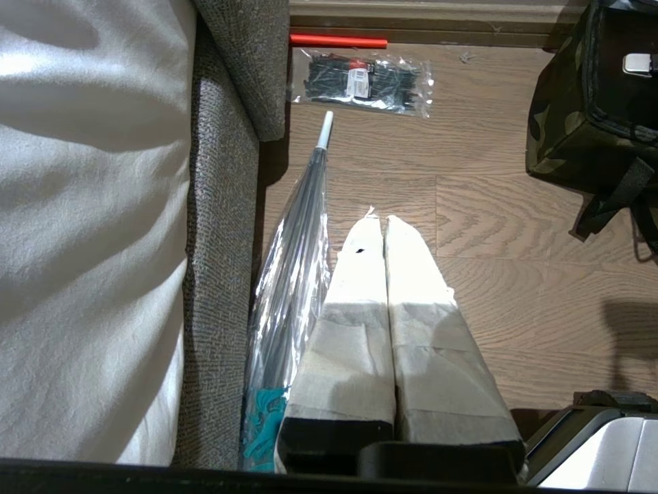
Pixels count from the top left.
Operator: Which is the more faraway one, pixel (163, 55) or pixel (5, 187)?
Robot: The farther one is pixel (163, 55).
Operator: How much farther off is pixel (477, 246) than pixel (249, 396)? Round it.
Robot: Around 13 cm deeper.
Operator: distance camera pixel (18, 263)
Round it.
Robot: Looks like 16 cm.
